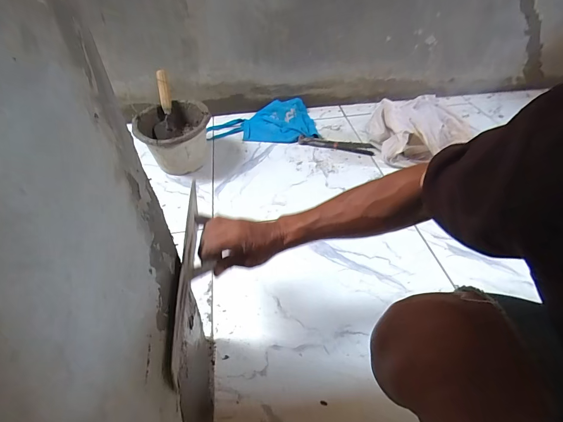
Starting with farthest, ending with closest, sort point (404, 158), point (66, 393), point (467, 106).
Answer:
point (467, 106) → point (404, 158) → point (66, 393)

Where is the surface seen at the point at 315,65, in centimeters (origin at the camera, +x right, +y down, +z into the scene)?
(13.1, -57.6, 126.6)

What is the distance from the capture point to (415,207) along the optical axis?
437 millimetres

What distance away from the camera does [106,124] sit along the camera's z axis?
26.3 cm

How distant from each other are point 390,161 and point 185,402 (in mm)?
809

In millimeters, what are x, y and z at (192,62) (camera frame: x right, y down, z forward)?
(-334, -557, 1189)

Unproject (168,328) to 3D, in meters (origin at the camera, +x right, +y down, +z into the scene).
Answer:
(-0.126, 0.131, 0.360)

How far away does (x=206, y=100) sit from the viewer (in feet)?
4.043

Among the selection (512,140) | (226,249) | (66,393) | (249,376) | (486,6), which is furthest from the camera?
(486,6)

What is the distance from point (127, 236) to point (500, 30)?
1.504 metres

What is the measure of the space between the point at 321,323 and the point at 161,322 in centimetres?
37.2

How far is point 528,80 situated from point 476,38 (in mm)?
324

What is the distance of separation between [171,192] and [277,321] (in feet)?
1.679

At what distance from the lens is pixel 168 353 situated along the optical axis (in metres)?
0.351

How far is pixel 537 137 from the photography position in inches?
10.96

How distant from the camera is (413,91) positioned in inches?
52.23

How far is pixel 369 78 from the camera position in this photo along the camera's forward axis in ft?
4.139

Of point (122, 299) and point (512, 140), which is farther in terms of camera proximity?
point (512, 140)

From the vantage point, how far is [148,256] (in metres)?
0.323

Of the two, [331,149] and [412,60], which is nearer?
[331,149]

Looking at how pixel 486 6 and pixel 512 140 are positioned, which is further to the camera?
pixel 486 6

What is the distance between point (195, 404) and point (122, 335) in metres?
0.344

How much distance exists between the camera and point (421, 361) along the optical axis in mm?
249
